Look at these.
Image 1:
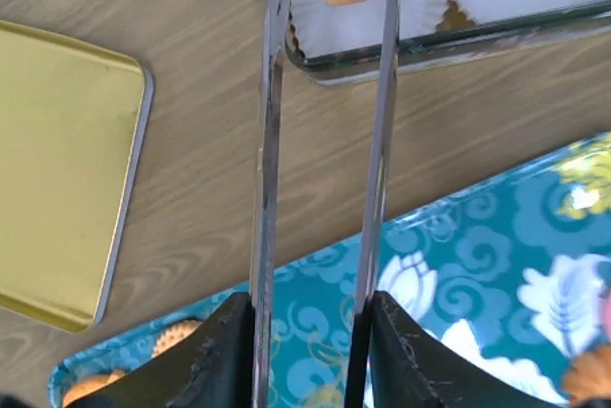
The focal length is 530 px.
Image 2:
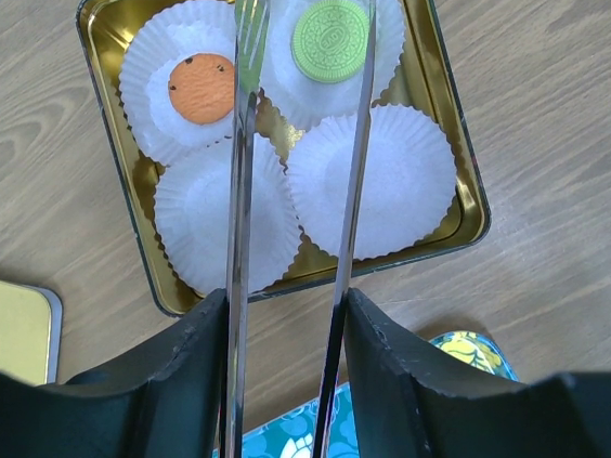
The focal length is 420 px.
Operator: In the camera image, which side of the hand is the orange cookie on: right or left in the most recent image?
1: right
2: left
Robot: 2
